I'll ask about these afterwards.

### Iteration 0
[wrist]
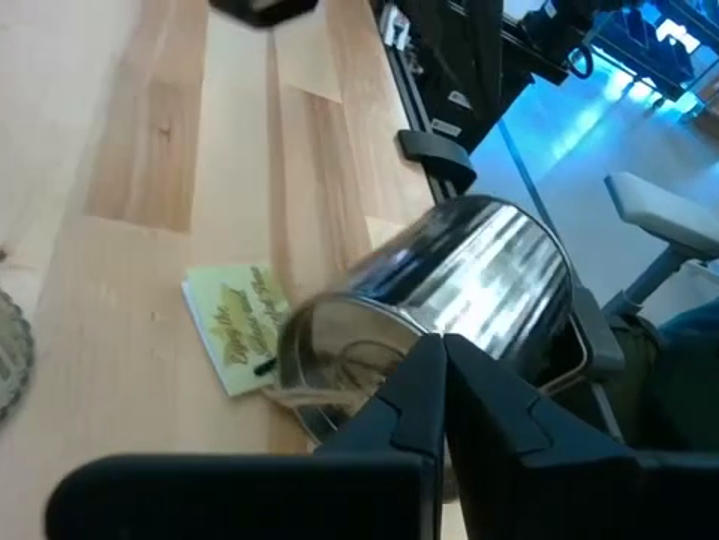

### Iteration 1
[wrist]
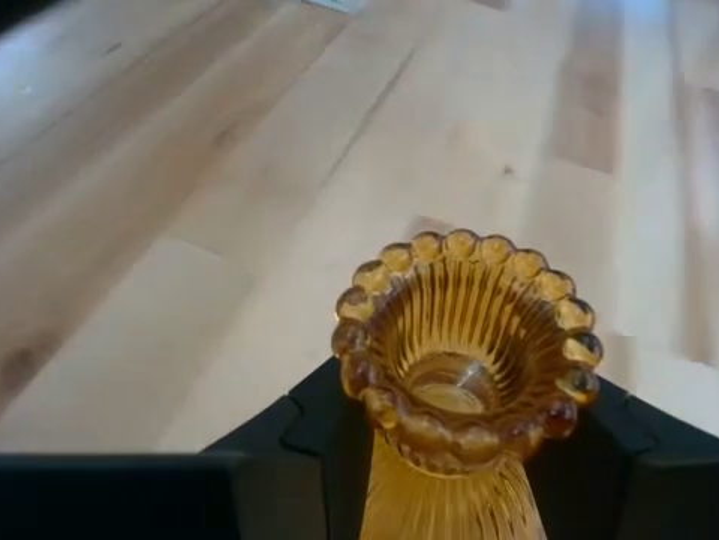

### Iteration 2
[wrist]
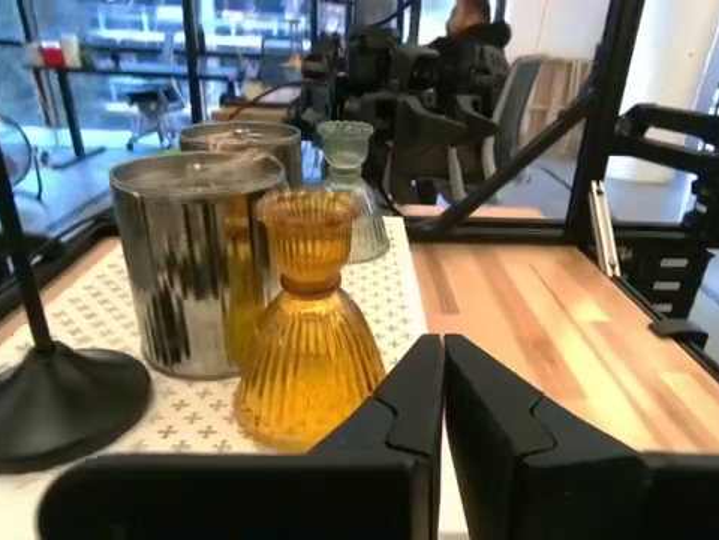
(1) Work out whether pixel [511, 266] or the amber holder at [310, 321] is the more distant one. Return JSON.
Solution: {"value": "pixel [511, 266]"}
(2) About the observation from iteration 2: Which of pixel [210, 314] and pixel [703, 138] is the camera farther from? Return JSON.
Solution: {"value": "pixel [703, 138]"}
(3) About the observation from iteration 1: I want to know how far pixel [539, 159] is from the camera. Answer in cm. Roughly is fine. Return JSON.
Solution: {"value_cm": 27}
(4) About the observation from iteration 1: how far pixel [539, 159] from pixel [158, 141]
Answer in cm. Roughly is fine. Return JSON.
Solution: {"value_cm": 22}
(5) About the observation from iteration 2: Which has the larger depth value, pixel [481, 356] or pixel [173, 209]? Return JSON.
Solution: {"value": "pixel [173, 209]"}
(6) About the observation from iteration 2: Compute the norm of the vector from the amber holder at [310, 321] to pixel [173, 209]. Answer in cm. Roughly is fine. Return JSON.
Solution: {"value_cm": 7}
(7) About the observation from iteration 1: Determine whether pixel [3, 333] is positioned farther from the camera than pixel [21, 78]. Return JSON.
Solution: {"value": false}
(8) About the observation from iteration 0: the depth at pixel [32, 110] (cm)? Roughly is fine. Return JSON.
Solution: {"value_cm": 21}
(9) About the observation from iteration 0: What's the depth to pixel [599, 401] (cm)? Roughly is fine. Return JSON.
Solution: {"value_cm": 19}
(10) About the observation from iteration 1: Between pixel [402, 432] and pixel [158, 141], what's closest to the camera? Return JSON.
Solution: {"value": "pixel [402, 432]"}
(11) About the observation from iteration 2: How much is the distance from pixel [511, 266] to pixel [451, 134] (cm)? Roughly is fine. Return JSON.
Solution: {"value_cm": 28}
